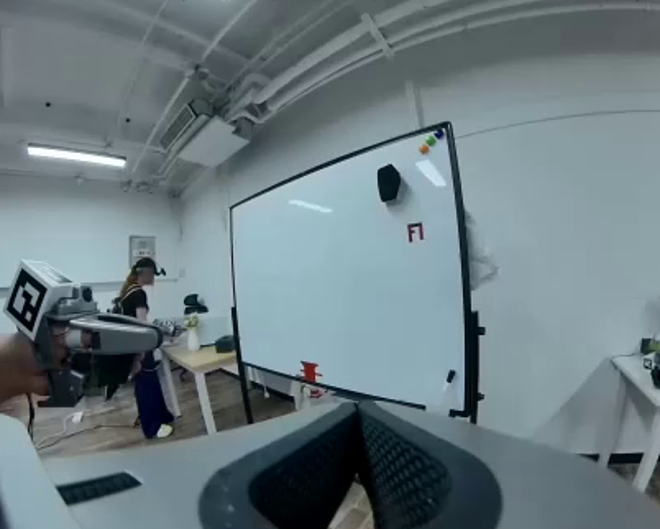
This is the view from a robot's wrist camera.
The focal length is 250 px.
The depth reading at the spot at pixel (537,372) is 109.1 cm.
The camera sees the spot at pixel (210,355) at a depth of 172.6 cm.
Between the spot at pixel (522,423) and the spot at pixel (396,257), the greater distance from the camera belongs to the spot at pixel (522,423).
